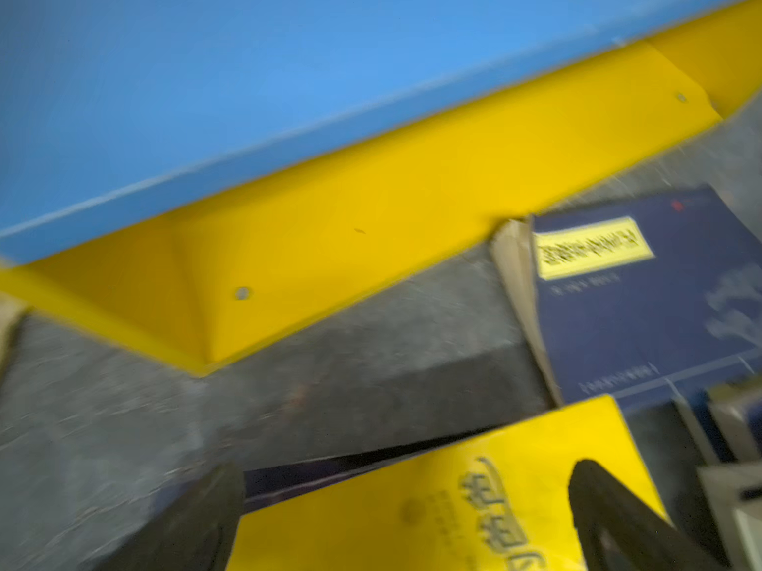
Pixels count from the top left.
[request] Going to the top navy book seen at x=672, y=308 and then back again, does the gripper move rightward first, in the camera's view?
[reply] Yes.
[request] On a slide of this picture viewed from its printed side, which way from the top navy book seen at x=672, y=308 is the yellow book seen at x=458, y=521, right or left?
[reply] Left.
